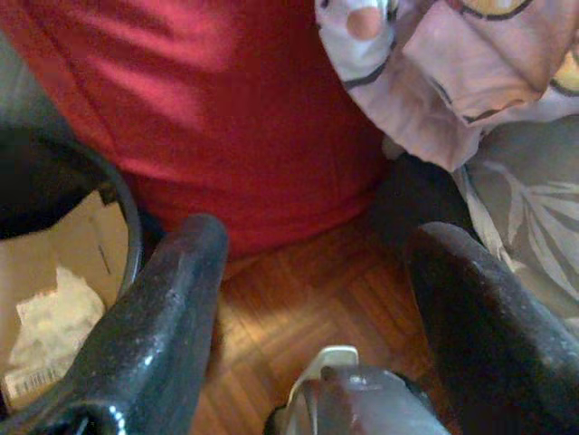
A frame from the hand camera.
From where this photo was taken, how far away is the surface at (218, 391)? Report lengths in inches. Approximately 21.1 in.
Is the gap between the camera and the floor at (298, 289) smaller than 20 in? Return a boolean. false
How far into the scene is the surface at (100, 261), counting from the camera? Report lengths in inches. It's about 17.2 in away.
I want to know how far the surface at (396, 62) is from the camera. Report lengths in inches. About 12.2 in from the camera.
